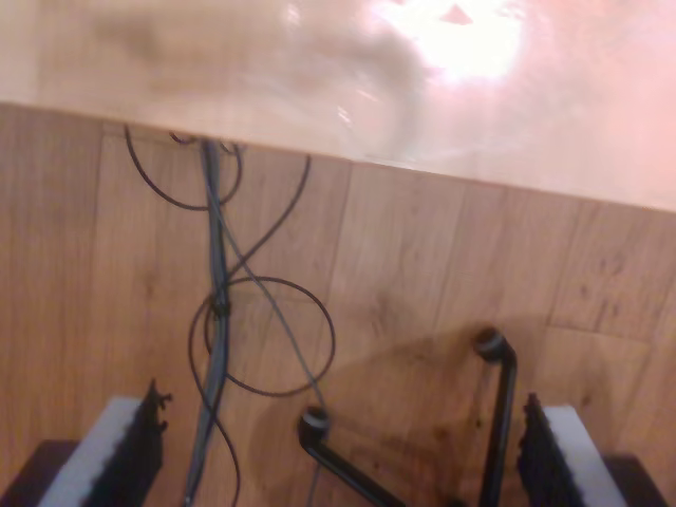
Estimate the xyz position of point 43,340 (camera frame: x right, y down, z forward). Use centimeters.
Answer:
(-14.7, 4.4, 31.6)

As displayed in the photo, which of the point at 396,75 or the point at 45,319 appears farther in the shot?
the point at 45,319

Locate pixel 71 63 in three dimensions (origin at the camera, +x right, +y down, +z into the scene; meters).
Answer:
(-0.113, -0.077, 0.267)

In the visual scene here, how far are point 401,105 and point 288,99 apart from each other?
49mm

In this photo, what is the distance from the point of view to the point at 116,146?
28.8cm

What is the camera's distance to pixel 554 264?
318 mm

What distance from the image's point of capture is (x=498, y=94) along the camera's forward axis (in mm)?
279

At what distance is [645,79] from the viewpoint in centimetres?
27.8

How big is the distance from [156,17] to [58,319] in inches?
5.92

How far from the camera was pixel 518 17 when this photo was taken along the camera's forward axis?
0.27 m

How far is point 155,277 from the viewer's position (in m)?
0.31

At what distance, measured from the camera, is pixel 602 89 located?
27.9 cm

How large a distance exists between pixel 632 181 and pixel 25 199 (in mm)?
273

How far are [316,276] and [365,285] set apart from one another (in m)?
0.03

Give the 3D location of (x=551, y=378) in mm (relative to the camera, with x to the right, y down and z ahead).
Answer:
(108, 67, 339)

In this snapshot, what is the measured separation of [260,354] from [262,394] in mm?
23

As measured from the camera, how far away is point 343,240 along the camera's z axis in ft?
1.01

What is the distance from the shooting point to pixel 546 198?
304 mm

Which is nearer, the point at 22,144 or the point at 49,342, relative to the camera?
the point at 22,144

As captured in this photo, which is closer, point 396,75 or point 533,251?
point 396,75

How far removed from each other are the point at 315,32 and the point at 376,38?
0.084 feet
